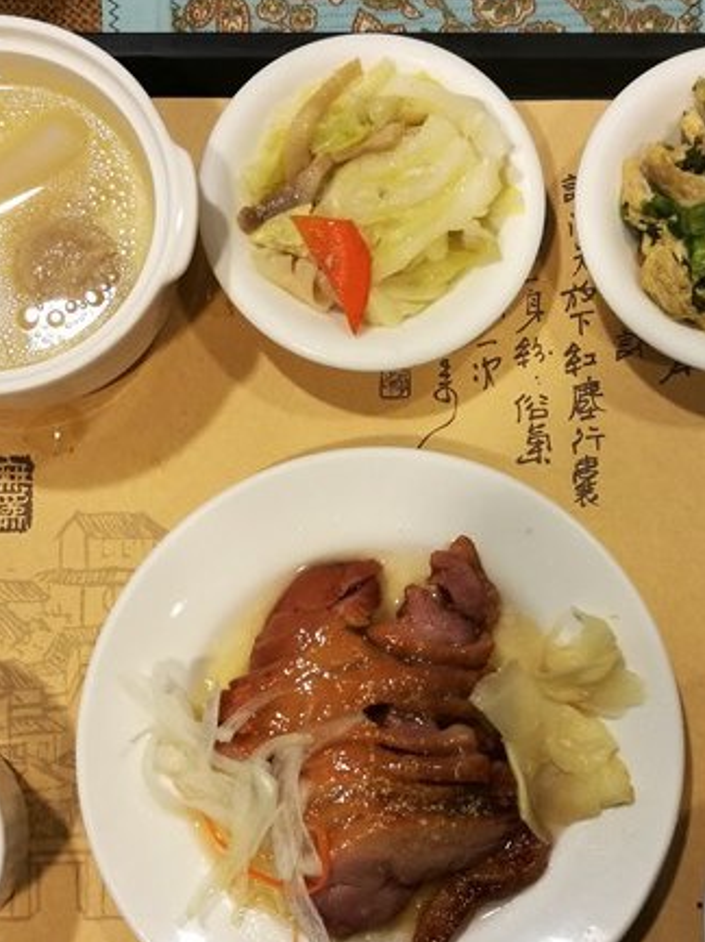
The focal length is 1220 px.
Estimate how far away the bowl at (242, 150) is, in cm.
38.7
